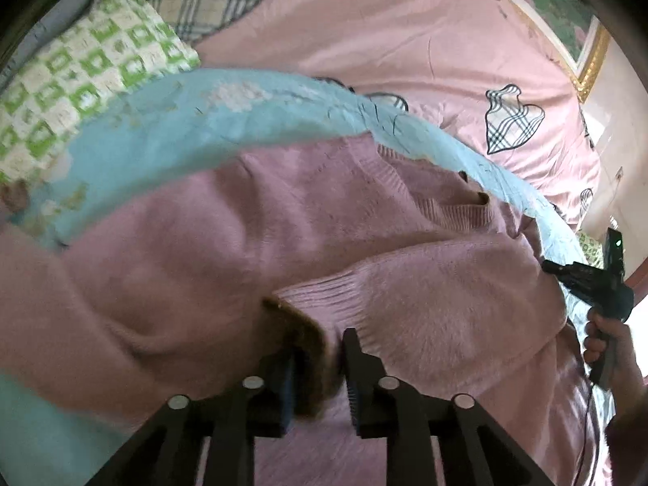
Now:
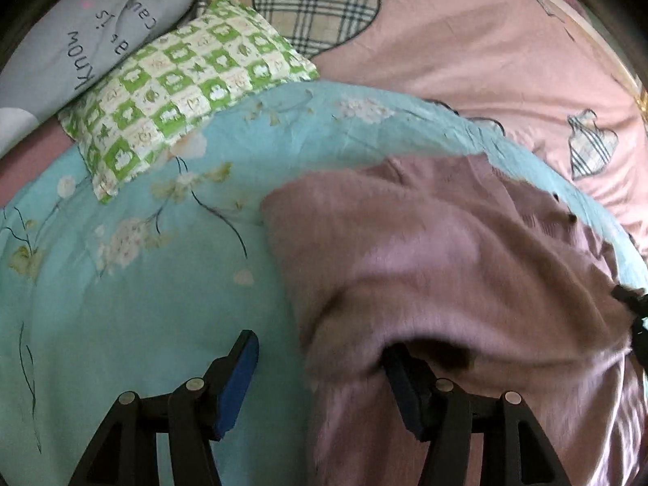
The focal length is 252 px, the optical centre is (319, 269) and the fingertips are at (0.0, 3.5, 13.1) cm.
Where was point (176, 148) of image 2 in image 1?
[47, 172]
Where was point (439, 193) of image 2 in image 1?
[304, 188]
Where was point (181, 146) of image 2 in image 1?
[51, 169]
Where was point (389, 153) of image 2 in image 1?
[251, 145]
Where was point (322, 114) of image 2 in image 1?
[185, 109]
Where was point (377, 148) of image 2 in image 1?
[238, 141]
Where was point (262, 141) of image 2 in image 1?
[120, 151]
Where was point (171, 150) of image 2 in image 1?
[43, 175]
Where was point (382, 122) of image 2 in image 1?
[253, 109]
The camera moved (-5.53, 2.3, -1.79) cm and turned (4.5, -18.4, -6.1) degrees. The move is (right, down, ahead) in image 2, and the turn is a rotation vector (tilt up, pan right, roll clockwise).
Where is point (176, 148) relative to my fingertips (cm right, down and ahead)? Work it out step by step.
Match in image 1: (47, 172)
Lens distortion: too large to triangulate
Depth ≈ 23.3 cm
Right of the camera ≈ -16.6 cm
Down from the camera ≈ -14.0 cm
From the fingertips = (right, down, depth) - fingertips = (-16.6, -14.0, 23.3) - (0.0, 3.5, 13.1) = (-16.6, -17.5, 10.2) cm
Between the fingers? no
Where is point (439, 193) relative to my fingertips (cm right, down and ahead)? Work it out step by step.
Match in image 1: (304, 188)
Lens distortion: too large to triangulate
Depth ≈ 18.6 cm
Right of the camera ≈ 10.1 cm
Down from the camera ≈ -6.3 cm
From the fingertips = (right, down, depth) - fingertips = (10.1, -6.3, 18.6) - (0.0, 3.5, 13.1) = (10.1, -9.8, 5.5) cm
Between the fingers? no
